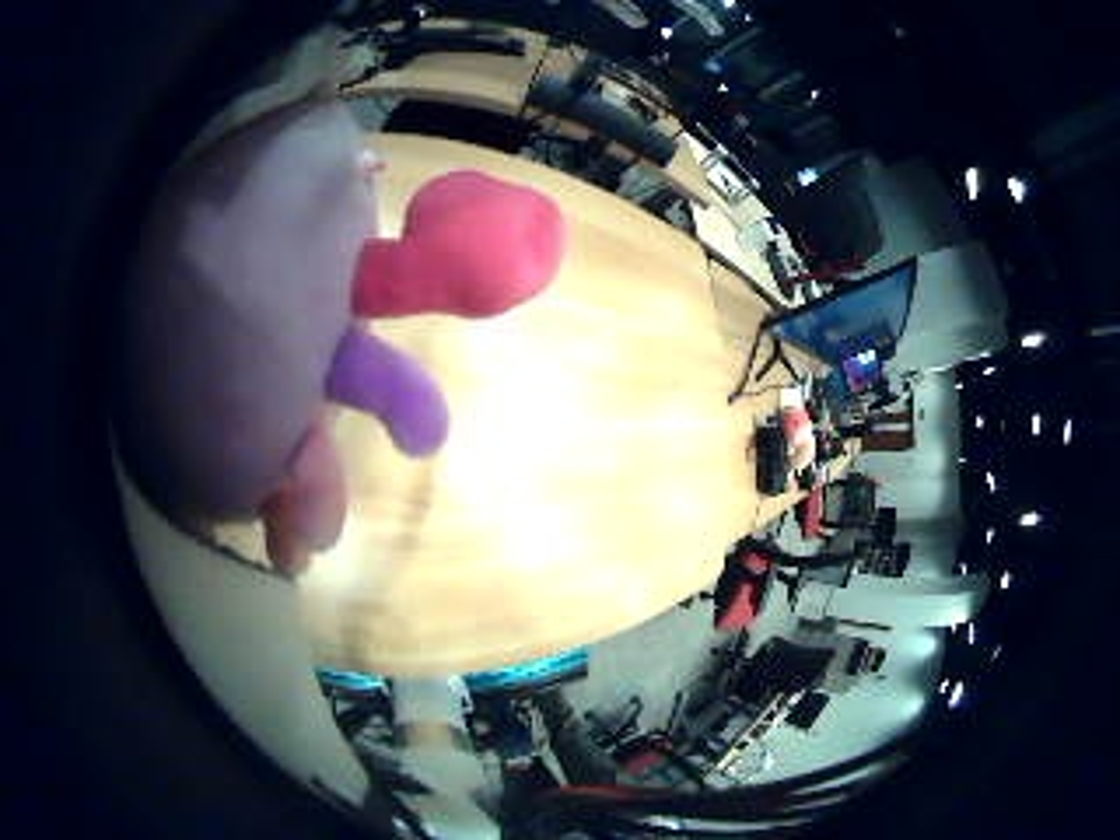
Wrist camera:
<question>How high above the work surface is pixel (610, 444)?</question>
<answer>It's 0.0 inches up.</answer>
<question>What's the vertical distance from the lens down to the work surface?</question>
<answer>The camera is at 11.3 inches.</answer>
